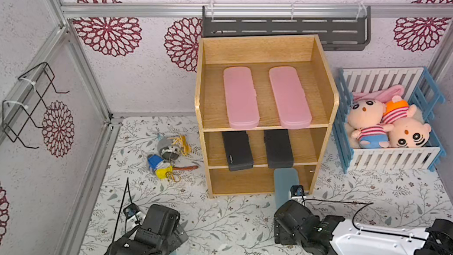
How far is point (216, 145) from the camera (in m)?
0.923
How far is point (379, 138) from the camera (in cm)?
101.6
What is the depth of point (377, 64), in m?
1.131
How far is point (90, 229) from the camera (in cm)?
95.0
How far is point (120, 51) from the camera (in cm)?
107.5
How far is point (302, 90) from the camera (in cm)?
82.7
